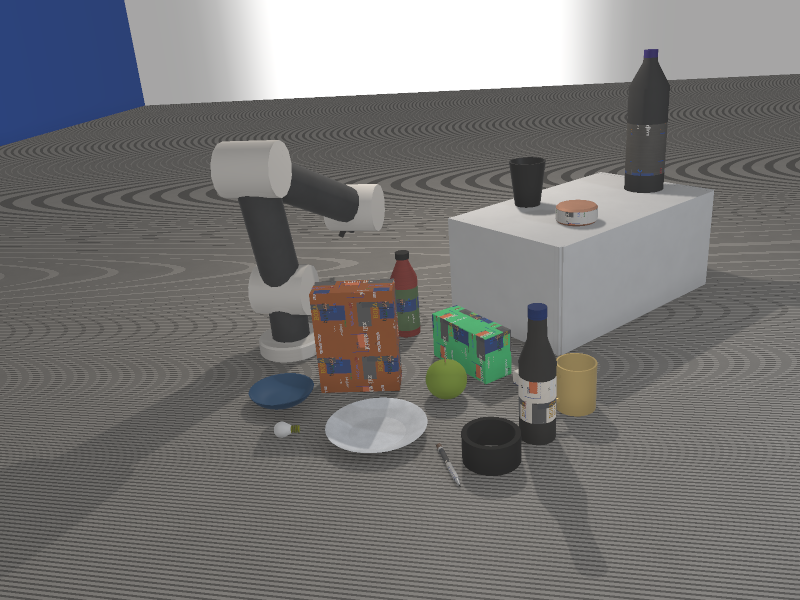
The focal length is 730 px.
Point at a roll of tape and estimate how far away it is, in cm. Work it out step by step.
Position in the image: (491, 456)
Opposite edges: (462, 446), (520, 446)
Span in pixels = 520 − 462 = 58 px
Real span ≈ 8.8 cm
Depth = focal length × real span ÷ span in pixels = 730 × 8.8 ÷ 58 = 110.8 cm
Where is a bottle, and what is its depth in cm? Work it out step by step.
Position in the image: (537, 381)
Opposite edges: (518, 374), (556, 374)
Span in pixels = 556 − 518 = 38 px
Real span ≈ 5.8 cm
Depth = focal length × real span ÷ span in pixels = 730 × 5.8 ÷ 38 = 111.4 cm
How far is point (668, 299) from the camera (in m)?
1.67
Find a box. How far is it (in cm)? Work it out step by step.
Position in the image: (472, 343)
Opposite edges: (433, 327), (510, 362)
Span in pixels = √((510 − 433)² + (362 − 327)²) = 85 px
Real span ≈ 17.2 cm
Depth = focal length × real span ÷ span in pixels = 730 × 17.2 ÷ 85 = 147.7 cm
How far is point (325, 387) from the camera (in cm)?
139.0
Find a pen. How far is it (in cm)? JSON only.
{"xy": [448, 464], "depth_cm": 114.0}
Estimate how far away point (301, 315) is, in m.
1.53
